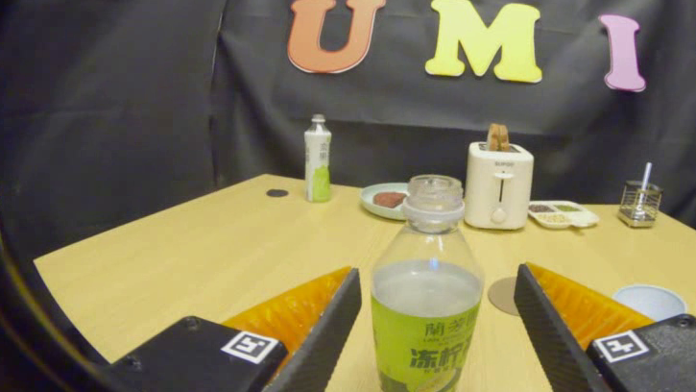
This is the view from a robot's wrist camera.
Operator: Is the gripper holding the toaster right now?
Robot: No, the toaster is standing on the table away from the gripper.
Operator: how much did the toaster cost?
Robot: Can't tell from the photo.
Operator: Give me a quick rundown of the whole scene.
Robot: A two-jaw gripper with orange pads is facing an open clear bottle with a green label on a light wooden table. Behind it are another bottle, a plate with reddish-brown food, a white toaster with bread in it, a divided dish and a small dark container. Big colored letters U, M and I hang on a black cloth backdrop.
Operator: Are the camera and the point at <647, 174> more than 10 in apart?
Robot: yes
